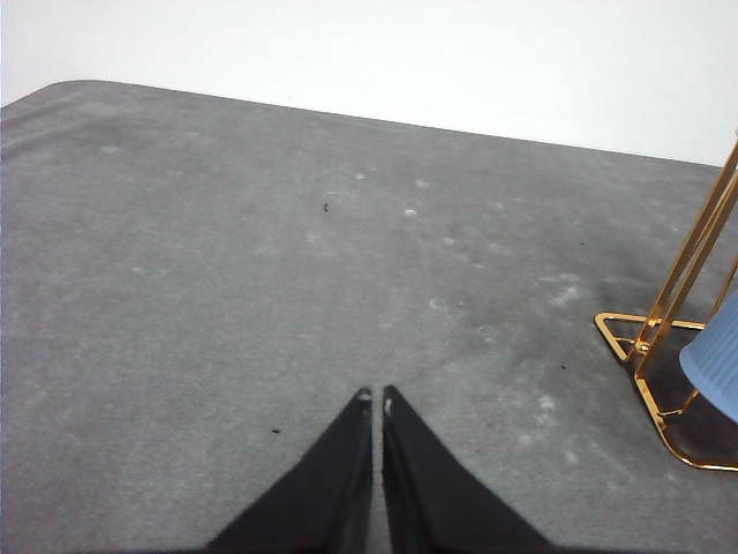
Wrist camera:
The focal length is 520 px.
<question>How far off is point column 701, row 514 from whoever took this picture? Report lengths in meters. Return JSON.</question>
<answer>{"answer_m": 0.252}</answer>
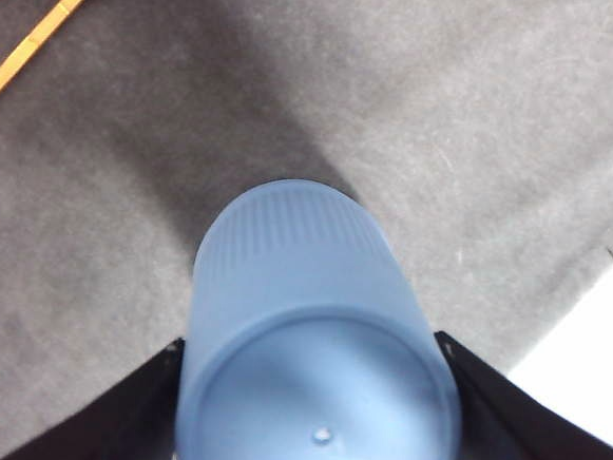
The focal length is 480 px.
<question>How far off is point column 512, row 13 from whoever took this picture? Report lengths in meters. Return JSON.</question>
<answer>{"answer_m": 0.211}</answer>
